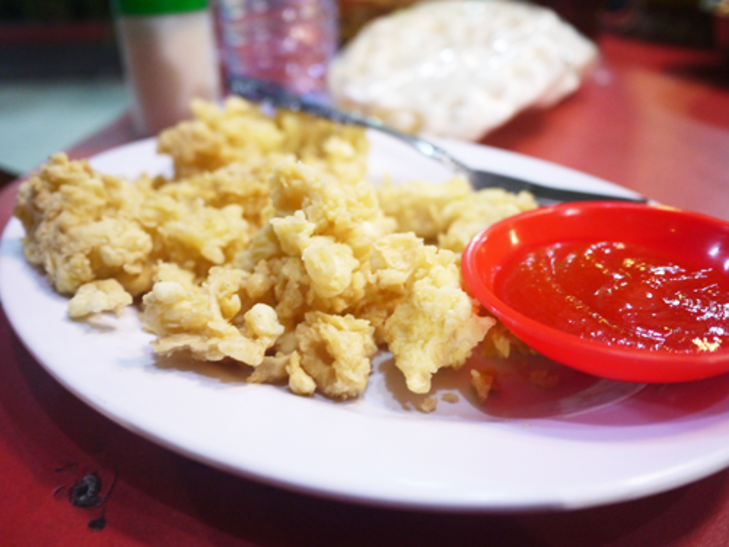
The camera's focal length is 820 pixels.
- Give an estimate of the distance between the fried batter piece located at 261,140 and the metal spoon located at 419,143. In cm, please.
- 5.4 centimeters.
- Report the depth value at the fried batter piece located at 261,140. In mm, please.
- 275 millimeters.
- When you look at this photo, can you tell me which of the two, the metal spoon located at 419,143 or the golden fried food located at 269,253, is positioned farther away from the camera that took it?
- The metal spoon.
